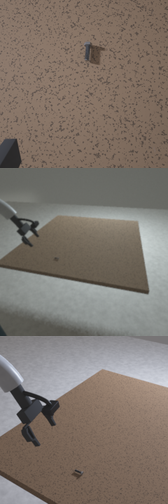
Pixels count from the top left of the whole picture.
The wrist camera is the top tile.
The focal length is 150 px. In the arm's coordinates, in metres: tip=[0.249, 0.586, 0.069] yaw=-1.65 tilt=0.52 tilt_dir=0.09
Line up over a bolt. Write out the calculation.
Bolt: at (87, 50)
Spot straight below the gripper: (96, 125)
Gap right in the image ≈ -0.010 m
Gap up in the image ≈ 0.126 m
Image right, in the arm's axes = (cos(yaw), sin(yaw)) = (cos(-1.65), sin(-1.65)) = (-0.079, -0.997)
Image up, in the arm's axes = (-sin(yaw), cos(yaw)) = (0.997, -0.079)
Move = gap right × image right + gap up × image up = -0.010 × (-0.079, -0.997) + 0.126 × (0.997, -0.079) = (0.126, 0.000) m
Target = tip + move = (0.249, 0.586) + (0.126, 0.000) = (0.375, 0.586) m
Distance to move = √(0.126² + 0.000²) = 0.126 m
Lined up before moving (within 0.02 m)? 0.126 ≥ 0.02, so no
